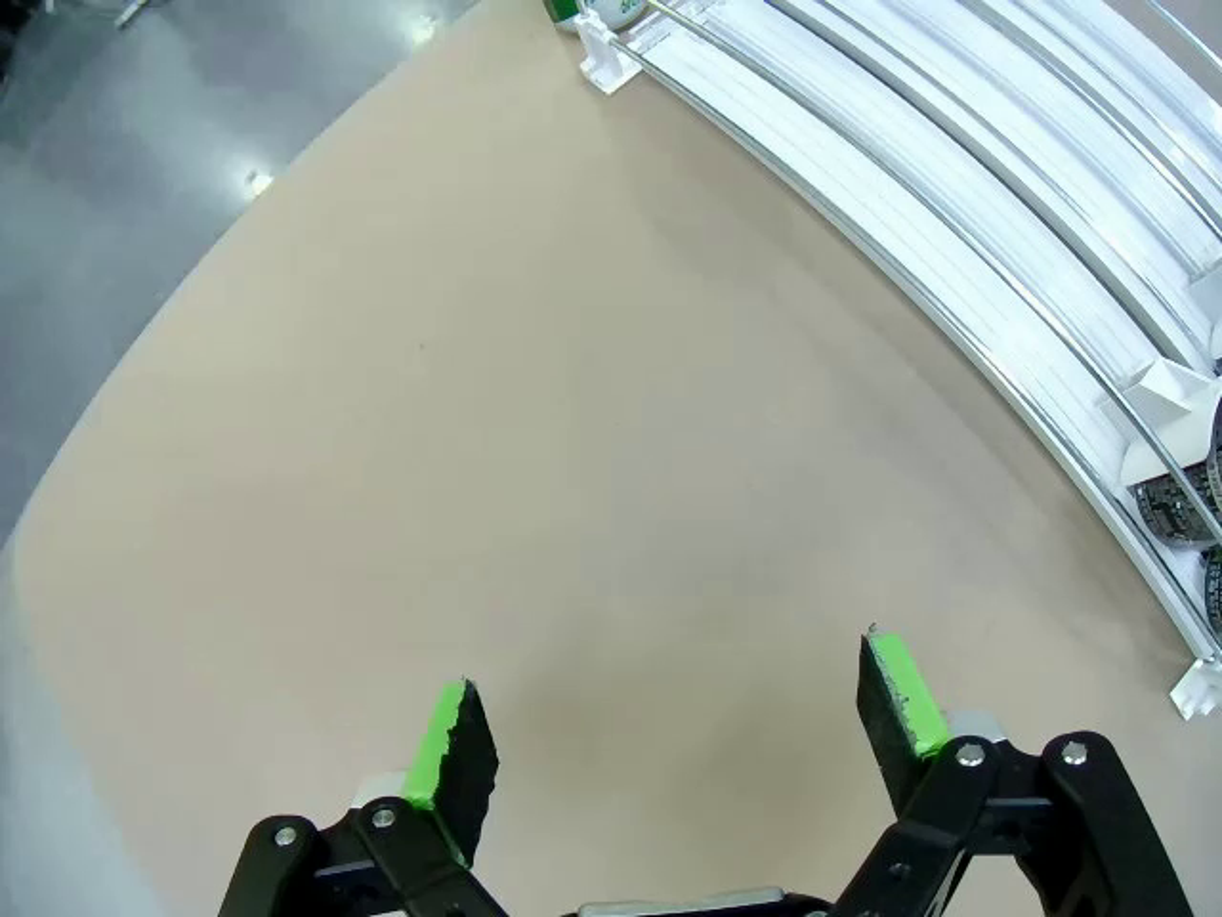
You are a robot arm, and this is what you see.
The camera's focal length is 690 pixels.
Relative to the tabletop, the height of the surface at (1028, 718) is 0.0 in.
